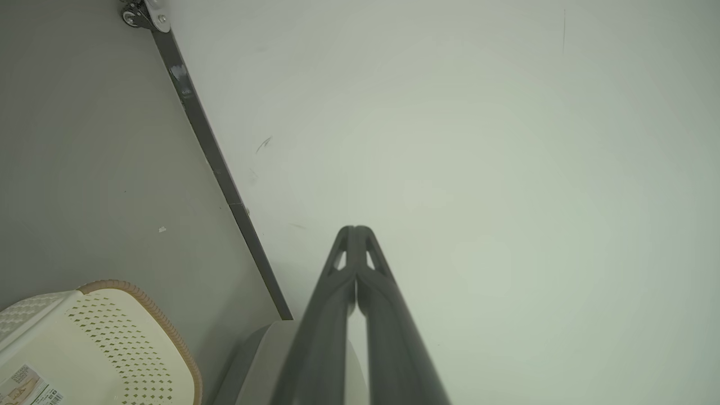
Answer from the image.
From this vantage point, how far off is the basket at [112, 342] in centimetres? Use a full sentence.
From the look of it, the basket at [112, 342] is 38.3 cm from the camera.
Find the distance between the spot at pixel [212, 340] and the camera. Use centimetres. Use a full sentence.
From the lens, the spot at pixel [212, 340] is about 66.7 cm away.
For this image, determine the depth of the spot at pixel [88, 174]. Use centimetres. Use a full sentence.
The spot at pixel [88, 174] lies at roughly 43.5 cm from the camera.
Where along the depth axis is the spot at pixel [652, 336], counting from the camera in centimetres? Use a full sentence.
Looking through the camera, the spot at pixel [652, 336] is about 85.6 cm away.
